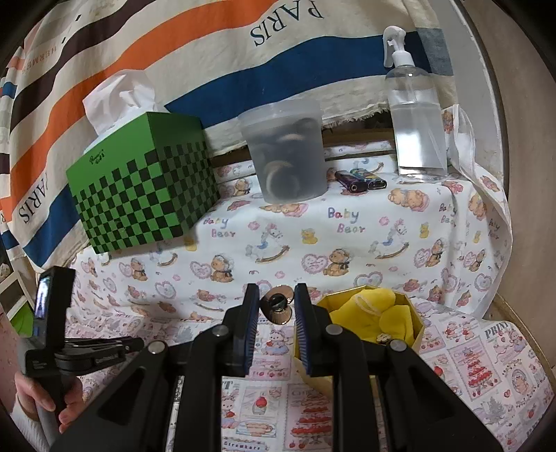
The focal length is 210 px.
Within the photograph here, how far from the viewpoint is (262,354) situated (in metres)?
0.210

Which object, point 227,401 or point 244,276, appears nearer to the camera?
point 227,401

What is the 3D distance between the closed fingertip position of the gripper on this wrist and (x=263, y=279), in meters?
0.110

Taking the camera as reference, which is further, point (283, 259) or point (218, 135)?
point (218, 135)

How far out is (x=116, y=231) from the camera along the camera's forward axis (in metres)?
0.204

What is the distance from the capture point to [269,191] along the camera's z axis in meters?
0.225

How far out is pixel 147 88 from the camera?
196mm

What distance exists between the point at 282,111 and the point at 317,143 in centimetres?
5.0

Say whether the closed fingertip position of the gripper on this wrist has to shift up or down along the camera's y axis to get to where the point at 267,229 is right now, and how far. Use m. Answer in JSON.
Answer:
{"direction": "up", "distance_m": 0.041}

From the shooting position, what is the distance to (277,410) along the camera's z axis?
14.2 cm

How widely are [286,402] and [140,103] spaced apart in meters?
0.389

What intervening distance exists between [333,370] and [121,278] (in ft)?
1.074

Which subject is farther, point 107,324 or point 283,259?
point 107,324

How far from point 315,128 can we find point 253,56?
0.159 metres

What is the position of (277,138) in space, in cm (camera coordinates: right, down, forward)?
(0.1, -9.3, 19.2)

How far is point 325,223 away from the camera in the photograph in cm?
20.0

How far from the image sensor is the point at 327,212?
0.197m

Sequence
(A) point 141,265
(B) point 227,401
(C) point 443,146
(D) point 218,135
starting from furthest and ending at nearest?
1. (D) point 218,135
2. (A) point 141,265
3. (C) point 443,146
4. (B) point 227,401

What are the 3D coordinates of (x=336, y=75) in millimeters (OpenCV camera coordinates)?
(73, -194, 198)

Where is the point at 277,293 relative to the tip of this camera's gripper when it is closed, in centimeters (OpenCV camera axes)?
(0.0, -0.1, -0.5)

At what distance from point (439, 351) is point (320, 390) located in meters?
0.131

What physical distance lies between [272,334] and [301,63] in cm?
33.5

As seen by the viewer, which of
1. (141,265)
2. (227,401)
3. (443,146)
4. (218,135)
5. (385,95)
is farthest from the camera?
(218,135)

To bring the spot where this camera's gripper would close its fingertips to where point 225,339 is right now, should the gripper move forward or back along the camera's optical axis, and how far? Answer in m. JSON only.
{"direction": "back", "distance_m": 0.057}

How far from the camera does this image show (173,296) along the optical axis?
26.1 cm

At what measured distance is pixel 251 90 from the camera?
0.243m

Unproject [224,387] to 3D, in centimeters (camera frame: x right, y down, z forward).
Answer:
(-5.4, 15.7, 17.3)
